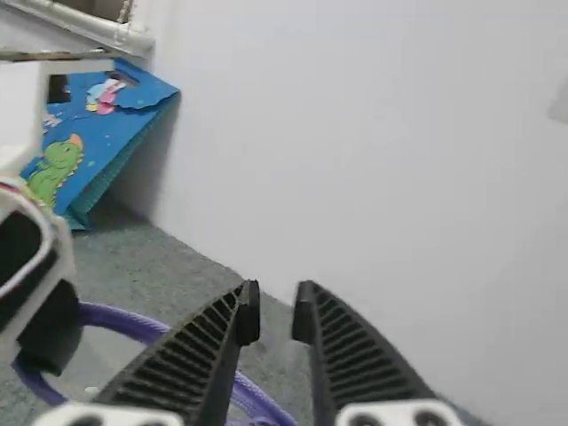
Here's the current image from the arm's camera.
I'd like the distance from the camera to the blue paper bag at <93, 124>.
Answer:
57.9cm
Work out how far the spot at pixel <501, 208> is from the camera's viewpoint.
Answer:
42.3cm
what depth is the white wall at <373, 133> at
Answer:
47.4cm
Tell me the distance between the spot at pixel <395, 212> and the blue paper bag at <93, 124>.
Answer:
44.1cm
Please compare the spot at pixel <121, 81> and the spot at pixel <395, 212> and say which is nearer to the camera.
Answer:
The spot at pixel <395, 212>
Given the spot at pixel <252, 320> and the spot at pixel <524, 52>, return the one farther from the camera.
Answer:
The spot at pixel <524, 52>
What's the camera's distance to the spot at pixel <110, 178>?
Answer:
56.6cm
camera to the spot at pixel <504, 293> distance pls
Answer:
43.6cm
